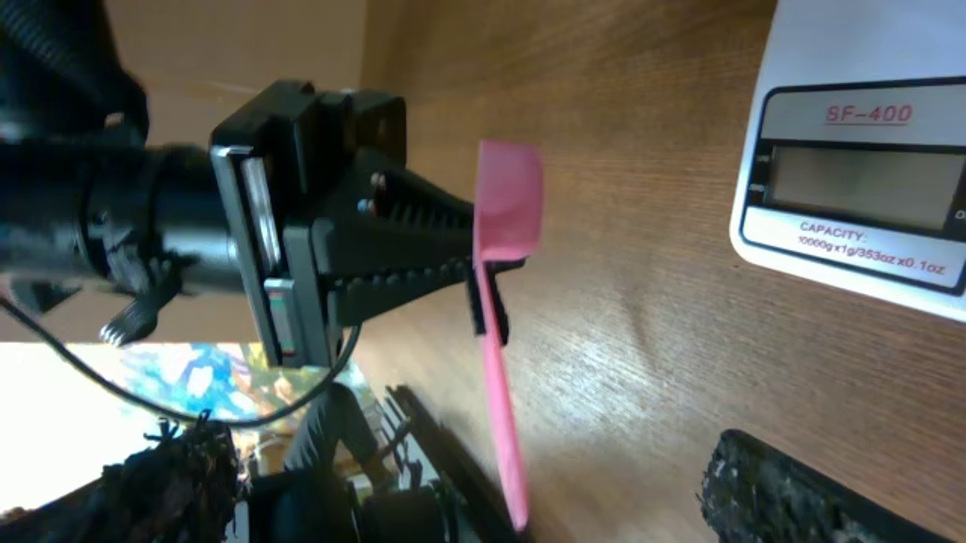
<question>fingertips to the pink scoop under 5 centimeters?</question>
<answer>no</answer>
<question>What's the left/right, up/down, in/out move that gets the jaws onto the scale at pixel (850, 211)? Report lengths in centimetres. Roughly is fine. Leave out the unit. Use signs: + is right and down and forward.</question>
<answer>[+12, -2, +8]</answer>
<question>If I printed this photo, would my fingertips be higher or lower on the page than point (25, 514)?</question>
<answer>higher</answer>
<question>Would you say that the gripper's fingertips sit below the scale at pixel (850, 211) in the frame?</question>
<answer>yes</answer>
